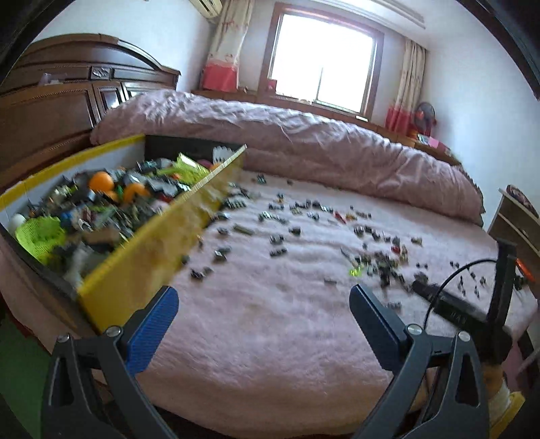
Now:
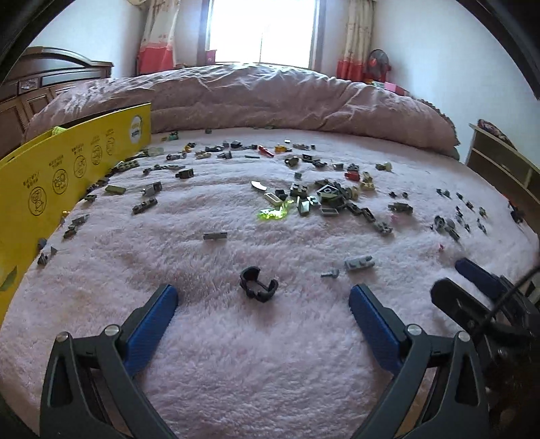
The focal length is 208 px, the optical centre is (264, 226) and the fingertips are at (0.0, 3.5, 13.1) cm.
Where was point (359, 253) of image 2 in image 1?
[395, 300]
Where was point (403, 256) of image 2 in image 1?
[416, 305]
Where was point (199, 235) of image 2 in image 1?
[320, 279]
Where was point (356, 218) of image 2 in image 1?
[395, 280]
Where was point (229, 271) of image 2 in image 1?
[340, 299]
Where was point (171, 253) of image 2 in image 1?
[307, 287]
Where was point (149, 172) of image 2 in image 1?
[264, 219]
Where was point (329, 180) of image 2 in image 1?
[382, 252]
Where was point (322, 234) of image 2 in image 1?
[379, 287]
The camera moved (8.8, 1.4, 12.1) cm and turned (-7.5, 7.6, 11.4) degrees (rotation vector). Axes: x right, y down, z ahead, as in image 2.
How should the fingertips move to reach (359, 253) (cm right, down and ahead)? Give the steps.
Same point in image 1: (395, 300)
Lens distortion: too large to triangulate
Depth by eye ≈ 13.4 cm
Right of the camera ≈ 6.7 cm
Down from the camera ≈ 1.9 cm
Offset = (right, down, depth) − fingertips = (6.7, 1.9, 13.4) − (0.0, 3.5, 13.1) = (6.7, -1.6, 0.3) cm
Is that point where the fingertips would close? no
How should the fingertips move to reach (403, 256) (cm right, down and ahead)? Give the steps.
Same point in image 1: (416, 305)
Lens distortion: too large to triangulate
Depth by eye ≈ 13.3 cm
Right of the camera ≈ 10.7 cm
Down from the camera ≈ 2.3 cm
Offset = (right, down, depth) − fingertips = (10.7, 2.3, 13.3) − (0.0, 3.5, 13.1) = (10.7, -1.2, 0.2) cm
Is that point where the fingertips would close? no
